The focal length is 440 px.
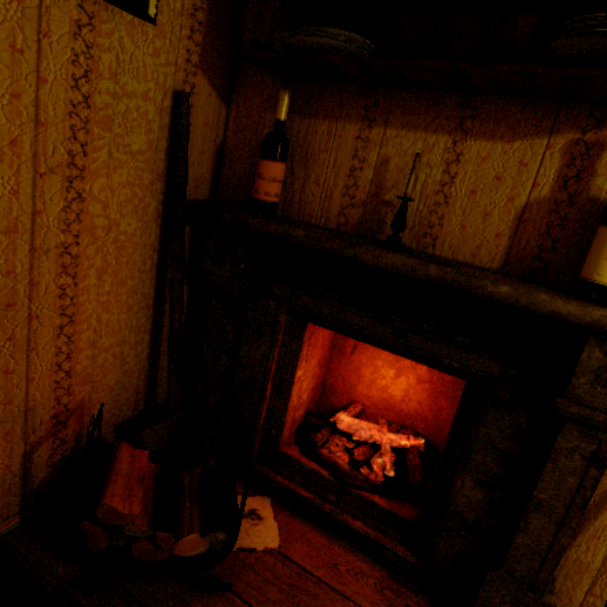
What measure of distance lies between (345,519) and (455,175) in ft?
4.69

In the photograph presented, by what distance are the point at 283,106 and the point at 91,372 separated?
1255mm

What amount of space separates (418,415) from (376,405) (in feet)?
0.68

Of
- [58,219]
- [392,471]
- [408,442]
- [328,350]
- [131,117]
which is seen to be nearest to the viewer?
[58,219]

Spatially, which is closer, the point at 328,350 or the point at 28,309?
the point at 28,309

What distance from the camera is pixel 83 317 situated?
4.97 ft

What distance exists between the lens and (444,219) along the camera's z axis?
5.19 feet

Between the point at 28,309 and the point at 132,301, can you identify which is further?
the point at 132,301

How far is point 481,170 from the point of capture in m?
1.51

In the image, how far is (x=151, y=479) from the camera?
165 centimetres

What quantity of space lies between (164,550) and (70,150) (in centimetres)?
134

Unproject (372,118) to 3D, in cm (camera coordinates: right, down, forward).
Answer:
(24, -68, 163)

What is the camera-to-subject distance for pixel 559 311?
4.21ft

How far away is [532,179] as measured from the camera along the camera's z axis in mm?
1453

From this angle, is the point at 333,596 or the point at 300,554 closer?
the point at 333,596

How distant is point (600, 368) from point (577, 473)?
34cm

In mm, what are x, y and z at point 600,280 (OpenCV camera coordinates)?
(798, -64, 1290)

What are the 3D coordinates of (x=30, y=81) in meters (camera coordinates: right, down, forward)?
(-0.74, -0.60, 1.11)

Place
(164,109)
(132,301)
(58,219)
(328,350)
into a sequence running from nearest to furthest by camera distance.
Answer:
(58,219), (164,109), (132,301), (328,350)

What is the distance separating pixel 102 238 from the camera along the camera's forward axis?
4.86 ft

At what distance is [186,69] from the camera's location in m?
1.59

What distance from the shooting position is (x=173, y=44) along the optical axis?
1.50 meters

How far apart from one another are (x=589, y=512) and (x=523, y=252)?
0.87m
